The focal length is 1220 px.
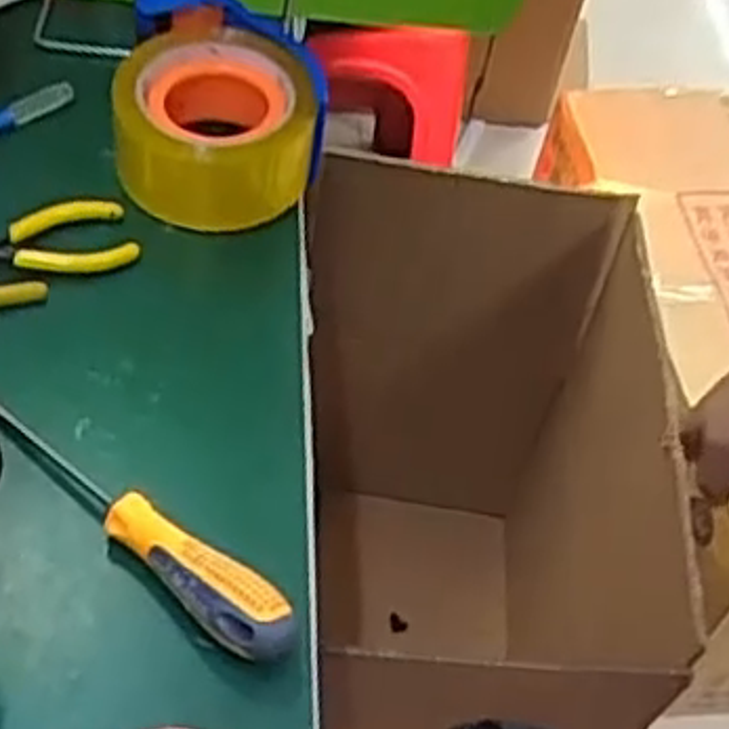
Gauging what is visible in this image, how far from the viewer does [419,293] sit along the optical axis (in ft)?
3.89

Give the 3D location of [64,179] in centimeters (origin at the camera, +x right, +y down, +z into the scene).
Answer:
(-16.1, -9.9, 65.3)

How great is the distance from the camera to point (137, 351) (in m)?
0.58

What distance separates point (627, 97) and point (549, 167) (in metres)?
0.16

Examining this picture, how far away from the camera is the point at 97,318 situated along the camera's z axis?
58.7 centimetres

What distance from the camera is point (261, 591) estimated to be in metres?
0.47

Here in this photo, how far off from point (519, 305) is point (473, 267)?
0.07 meters

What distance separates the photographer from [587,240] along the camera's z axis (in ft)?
3.61

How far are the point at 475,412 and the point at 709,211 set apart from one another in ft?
1.01

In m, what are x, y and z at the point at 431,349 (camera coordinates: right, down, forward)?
(0.064, -0.012, 1.237)

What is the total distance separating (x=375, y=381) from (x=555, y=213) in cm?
28.7

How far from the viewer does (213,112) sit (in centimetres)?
67.7

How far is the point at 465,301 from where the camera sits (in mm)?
1186

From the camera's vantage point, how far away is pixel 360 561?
1281mm

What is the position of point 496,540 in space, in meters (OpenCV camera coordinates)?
(0.143, 0.195, 1.356)

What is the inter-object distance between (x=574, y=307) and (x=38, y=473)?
0.75 m

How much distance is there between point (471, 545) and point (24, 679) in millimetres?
905

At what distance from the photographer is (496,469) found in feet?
4.40
